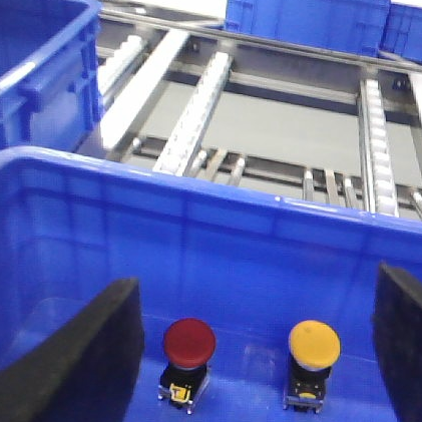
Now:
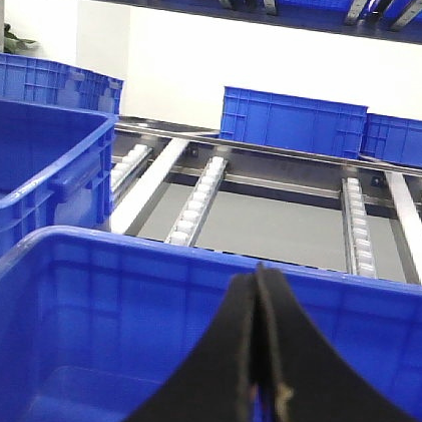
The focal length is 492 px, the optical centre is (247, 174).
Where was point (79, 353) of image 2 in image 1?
[65, 285]
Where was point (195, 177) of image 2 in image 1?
[197, 77]
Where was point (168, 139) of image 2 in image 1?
[166, 31]
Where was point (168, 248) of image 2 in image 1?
[160, 177]
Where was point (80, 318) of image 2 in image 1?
[62, 250]
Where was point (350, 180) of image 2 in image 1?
[369, 83]
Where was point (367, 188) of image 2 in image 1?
[387, 92]
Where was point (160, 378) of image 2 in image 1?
[156, 312]
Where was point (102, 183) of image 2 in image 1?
[88, 85]
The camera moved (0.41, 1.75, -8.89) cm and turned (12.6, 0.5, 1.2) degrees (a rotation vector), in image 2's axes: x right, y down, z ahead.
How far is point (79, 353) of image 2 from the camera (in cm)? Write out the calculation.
In image 1: (65, 285)
Lens distortion: small
Corrected for the turn = (65, 285) rotated by (-12.6, -0.5, -1.2) degrees = (49, 412)
Disparity in y = 412 − 353 = 59 px
Pixels from centre = 412 − 174 = 238 px
Depth = (focal length × move down − pixels from centre × move ahead) / disparity = (492 × 1.75 − 238 × (-8.89)) / 59 = (861 − (-2115.82)) / 59 = 2976.82 / 59 = 50.5 cm
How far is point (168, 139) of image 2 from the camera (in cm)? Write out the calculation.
In image 1: (166, 31)
Lens distortion: small
Corrected for the turn = (166, 31) rotated by (-12.6, -0.5, -1.2) degrees = (163, 145)
Disparity in y = 145 − 139 = 6 px, too small to triangulate
Depth by eye ≈ 112.5 cm
